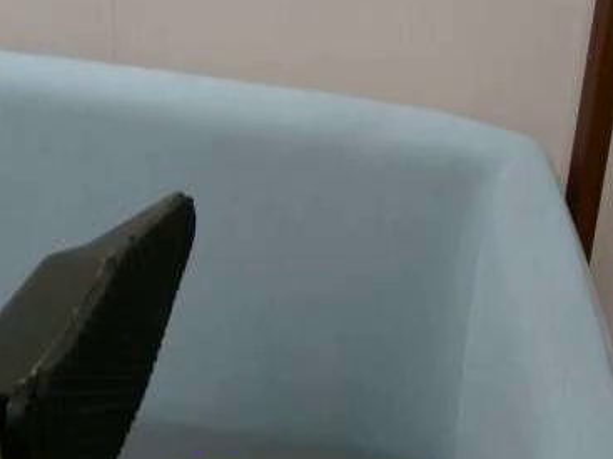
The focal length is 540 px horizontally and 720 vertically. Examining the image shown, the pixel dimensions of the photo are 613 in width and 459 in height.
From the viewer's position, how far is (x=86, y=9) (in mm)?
861

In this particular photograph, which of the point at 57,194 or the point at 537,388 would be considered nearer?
the point at 537,388

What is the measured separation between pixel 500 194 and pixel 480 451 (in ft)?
0.783

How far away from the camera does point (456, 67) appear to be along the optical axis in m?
0.810

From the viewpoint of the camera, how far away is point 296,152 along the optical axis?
28.12 inches

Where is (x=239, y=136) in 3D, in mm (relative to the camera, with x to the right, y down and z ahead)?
(-85, -92, 722)

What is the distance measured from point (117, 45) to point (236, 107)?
25.2cm

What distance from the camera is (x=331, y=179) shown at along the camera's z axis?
0.712 metres

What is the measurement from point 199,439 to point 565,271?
476 mm

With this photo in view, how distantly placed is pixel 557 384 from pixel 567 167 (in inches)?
16.51

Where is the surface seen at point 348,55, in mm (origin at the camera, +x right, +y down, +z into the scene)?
(65, -200, 827)

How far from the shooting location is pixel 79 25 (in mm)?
868

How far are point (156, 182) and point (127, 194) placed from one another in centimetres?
4.0

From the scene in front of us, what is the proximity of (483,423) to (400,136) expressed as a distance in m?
0.291

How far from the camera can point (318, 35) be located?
82.6 cm

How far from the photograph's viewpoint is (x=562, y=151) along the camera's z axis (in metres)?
0.816

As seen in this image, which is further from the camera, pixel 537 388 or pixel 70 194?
pixel 70 194

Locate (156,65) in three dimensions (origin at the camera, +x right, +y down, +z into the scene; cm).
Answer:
(-22.9, -19.0, 86.5)

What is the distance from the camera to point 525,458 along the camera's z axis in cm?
48.6

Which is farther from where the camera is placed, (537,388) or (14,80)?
(14,80)

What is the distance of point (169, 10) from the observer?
846mm
